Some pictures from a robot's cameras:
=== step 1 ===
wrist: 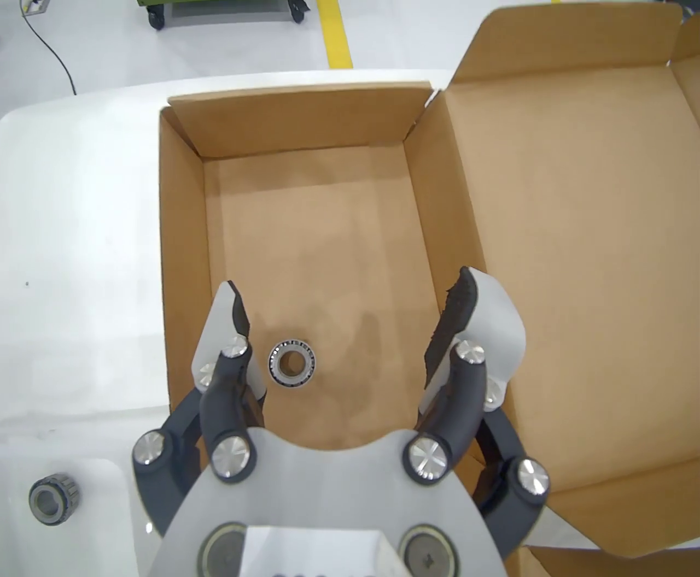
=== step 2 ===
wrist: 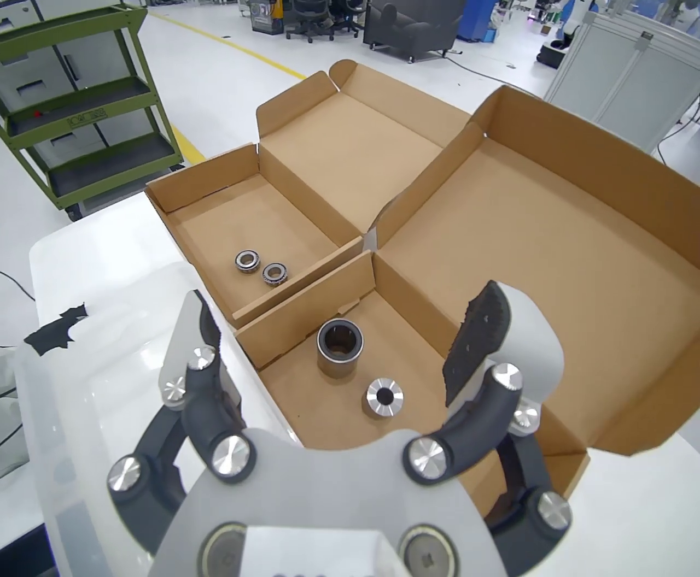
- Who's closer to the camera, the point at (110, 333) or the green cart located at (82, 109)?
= point at (110, 333)
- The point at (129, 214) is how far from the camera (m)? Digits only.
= 0.472
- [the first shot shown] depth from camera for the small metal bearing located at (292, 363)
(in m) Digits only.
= 0.215
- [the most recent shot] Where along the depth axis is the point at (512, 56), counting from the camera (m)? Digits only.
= 3.165
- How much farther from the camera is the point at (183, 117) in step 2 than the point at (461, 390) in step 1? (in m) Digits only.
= 1.749
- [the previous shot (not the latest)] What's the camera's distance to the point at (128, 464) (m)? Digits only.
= 0.197
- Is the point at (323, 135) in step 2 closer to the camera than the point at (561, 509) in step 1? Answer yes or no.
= No.
